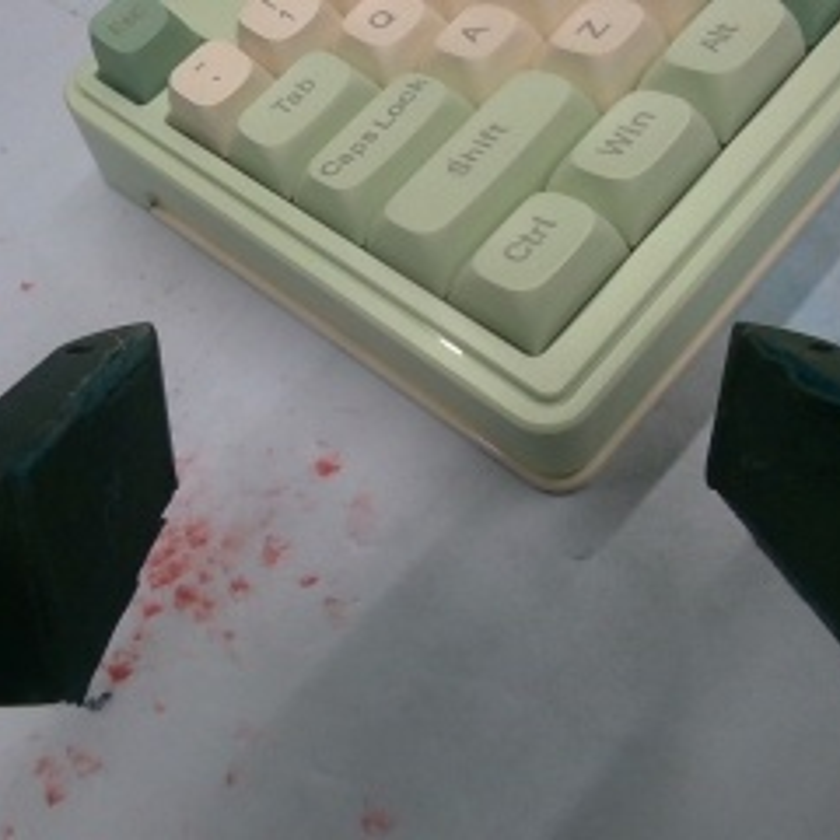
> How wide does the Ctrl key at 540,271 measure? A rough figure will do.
~23 mm
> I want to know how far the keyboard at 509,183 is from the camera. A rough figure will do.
~119 mm
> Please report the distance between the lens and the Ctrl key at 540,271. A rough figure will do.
~108 mm
